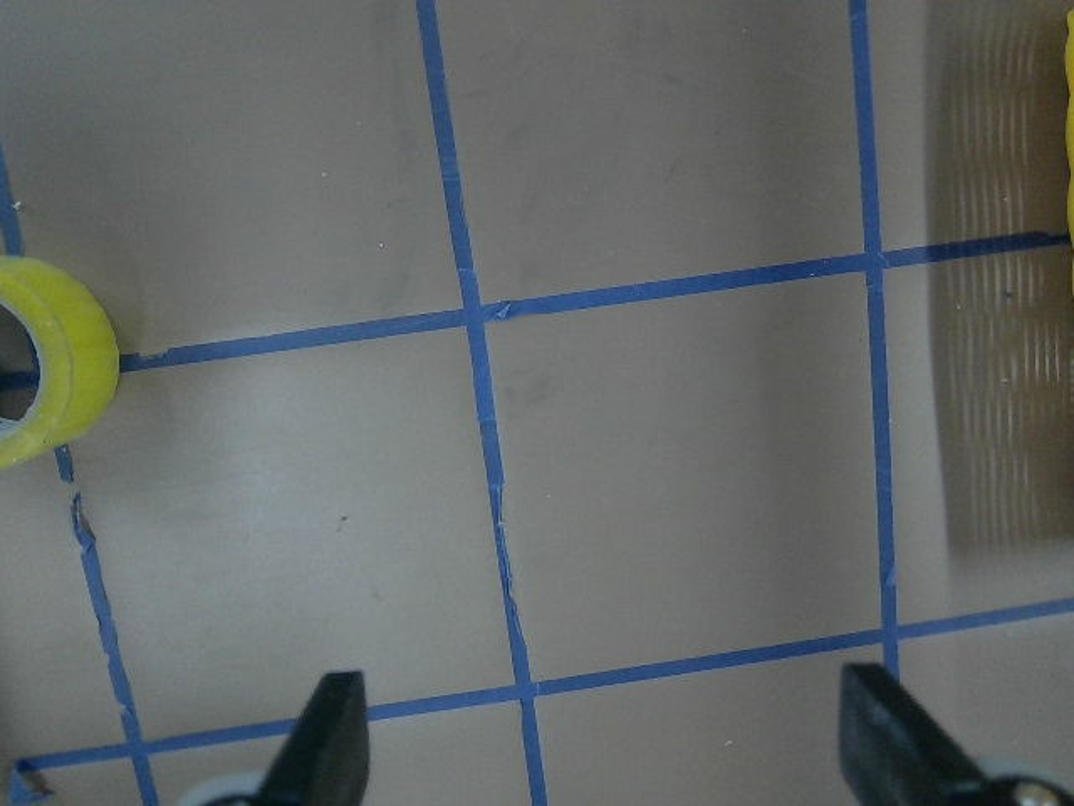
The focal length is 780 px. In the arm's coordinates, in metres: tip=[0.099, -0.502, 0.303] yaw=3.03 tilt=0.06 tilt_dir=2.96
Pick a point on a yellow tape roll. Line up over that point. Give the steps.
Yellow tape roll: pixel (69, 328)
Going straight down, the gripper lands at: (530, 441)
Error right in the image: about -0.237 m
Error up in the image: about 0.072 m
Image right, in the arm's axes = (cos(yaw), sin(yaw)) = (cos(3.03), sin(3.03)) = (-0.994, 0.111)
Image up, in the arm's axes = (-sin(yaw), cos(yaw)) = (-0.111, -0.994)
Move = error right * image right + error up * image up = -0.237 * (-0.994, 0.111) + 0.072 * (-0.111, -0.994) = (0.228, -0.098) m
New position = tip + move = (0.099, -0.502) + (0.228, -0.098) = (0.327, -0.600) m
Distance to move = sqrt(0.228^2 + (-0.098)^2) = 0.248 m
Lined up already (within 0.02 m)? 0.248 >= 0.02, so no
